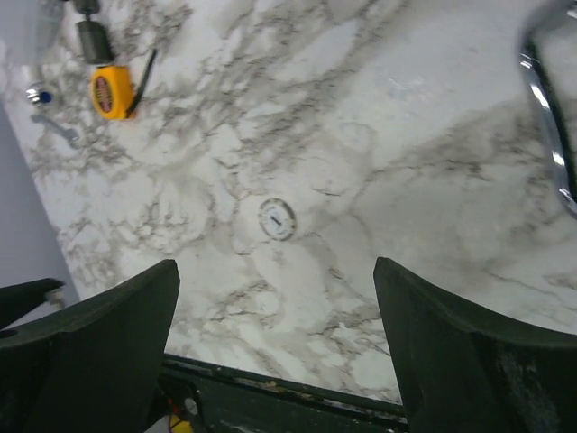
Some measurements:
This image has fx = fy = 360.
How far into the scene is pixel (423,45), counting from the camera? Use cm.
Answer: 21.1 centimetres
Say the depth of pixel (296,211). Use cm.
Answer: 30.7 centimetres
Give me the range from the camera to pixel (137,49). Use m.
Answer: 0.372 metres
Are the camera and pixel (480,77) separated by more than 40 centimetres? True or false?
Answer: false
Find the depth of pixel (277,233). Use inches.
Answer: 12.9 inches
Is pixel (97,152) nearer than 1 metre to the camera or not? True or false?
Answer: true
